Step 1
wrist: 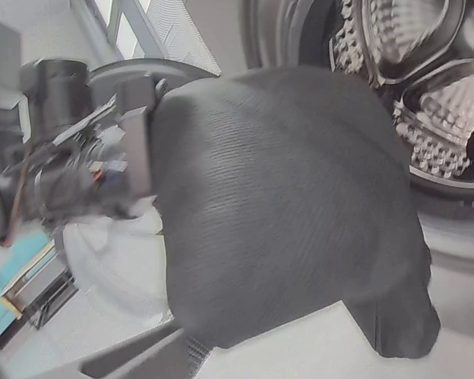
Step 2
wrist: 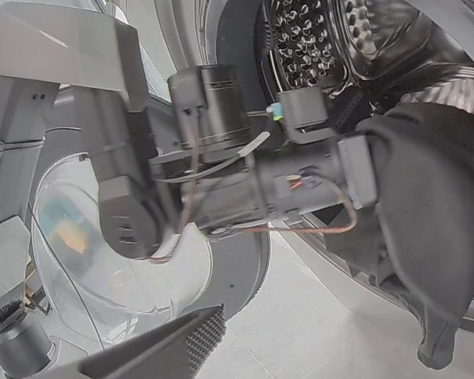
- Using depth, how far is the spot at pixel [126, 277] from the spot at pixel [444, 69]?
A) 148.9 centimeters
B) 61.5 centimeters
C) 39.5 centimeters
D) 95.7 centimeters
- B
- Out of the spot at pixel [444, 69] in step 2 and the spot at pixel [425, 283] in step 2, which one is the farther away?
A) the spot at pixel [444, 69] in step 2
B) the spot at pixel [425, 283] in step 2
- A
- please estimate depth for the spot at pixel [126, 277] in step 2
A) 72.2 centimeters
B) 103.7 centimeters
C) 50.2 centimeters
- C
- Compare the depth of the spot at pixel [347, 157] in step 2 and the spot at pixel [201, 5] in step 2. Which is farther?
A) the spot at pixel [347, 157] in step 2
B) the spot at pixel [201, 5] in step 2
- B
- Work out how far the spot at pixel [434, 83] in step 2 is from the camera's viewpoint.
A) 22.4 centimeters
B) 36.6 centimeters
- B
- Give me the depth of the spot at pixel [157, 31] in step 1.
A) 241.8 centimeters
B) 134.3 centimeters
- A
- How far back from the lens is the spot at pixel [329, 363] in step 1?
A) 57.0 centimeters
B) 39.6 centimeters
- A
